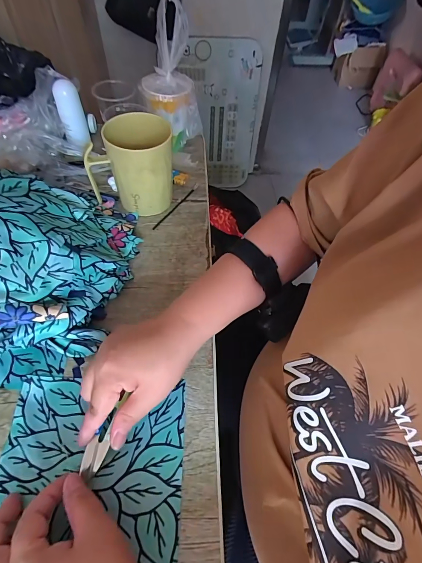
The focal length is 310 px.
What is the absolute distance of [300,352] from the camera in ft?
0.733

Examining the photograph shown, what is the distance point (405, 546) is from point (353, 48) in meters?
2.822

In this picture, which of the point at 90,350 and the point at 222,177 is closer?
the point at 90,350

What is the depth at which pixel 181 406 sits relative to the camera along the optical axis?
0.301 meters

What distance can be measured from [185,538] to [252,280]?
0.220 meters

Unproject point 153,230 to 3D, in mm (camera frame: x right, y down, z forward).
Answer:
(-78, -71, 428)

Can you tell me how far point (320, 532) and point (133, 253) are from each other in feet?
1.070

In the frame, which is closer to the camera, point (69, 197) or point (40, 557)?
point (40, 557)

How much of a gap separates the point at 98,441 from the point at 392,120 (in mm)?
341

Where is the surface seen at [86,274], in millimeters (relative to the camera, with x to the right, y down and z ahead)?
(-131, -7, 330)

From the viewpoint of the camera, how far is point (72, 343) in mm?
314

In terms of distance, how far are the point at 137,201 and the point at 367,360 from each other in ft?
1.117

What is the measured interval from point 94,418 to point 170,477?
0.083 m

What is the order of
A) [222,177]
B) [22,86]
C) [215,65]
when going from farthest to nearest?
[222,177], [215,65], [22,86]

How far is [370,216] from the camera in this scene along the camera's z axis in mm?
218

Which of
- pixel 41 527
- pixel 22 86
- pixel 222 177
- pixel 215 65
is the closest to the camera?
pixel 41 527

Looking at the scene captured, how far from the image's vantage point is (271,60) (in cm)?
122.7

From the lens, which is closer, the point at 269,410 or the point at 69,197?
the point at 269,410

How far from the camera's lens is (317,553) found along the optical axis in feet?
0.580

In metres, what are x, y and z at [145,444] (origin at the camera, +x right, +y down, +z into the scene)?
(-0.059, 0.147, 0.281)

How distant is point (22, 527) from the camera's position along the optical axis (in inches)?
8.34

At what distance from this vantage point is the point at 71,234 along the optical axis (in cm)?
33.4

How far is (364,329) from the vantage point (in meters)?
0.180
